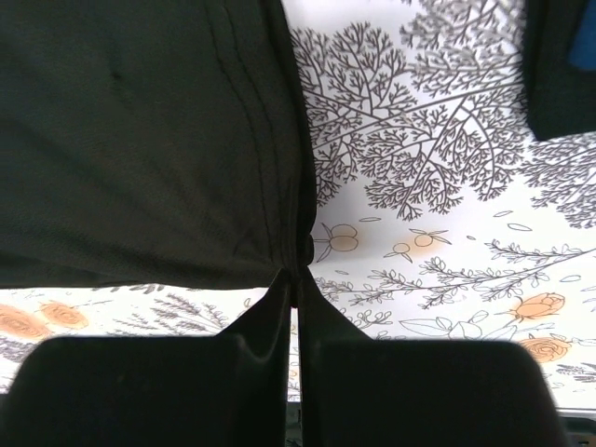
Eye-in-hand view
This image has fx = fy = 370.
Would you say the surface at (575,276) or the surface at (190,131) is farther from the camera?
The surface at (575,276) is farther.

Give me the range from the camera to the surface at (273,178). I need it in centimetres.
The depth is 12.5 centimeters.

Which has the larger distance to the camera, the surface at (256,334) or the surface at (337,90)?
I'd go with the surface at (337,90).

